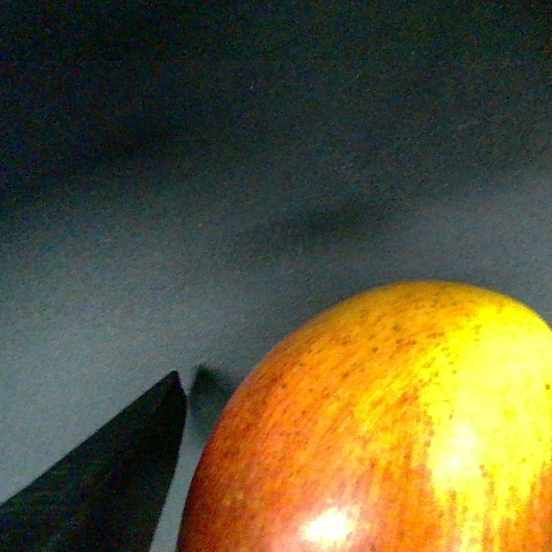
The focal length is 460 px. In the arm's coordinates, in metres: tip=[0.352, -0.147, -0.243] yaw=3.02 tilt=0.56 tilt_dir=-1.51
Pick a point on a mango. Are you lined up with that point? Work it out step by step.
Mango: pixel (393, 426)
Where the gripper would land: (350, 384)
Offset right in the picture ≈ 0.007 m
Offset up in the picture ≈ 0.003 m
Picture right, in the arm's axes = (cos(yaw), sin(yaw)) = (cos(3.02), sin(3.02)) = (-0.993, 0.121)
Picture up, in the arm's axes = (-sin(yaw), cos(yaw)) = (-0.121, -0.993)
Move = offset right × picture right + offset up × picture up = 0.007 × (-0.993, 0.121) + 0.003 × (-0.121, -0.993) = (-0.007, -0.002) m
New position = tip + move = (0.352, -0.147) + (-0.007, -0.002) = (0.345, -0.149) m
Distance to move = √((-0.007)² + (-0.002)²) = 0.007 m
Lined up (within 0.02 m)? 0.007 < 0.02, so yes
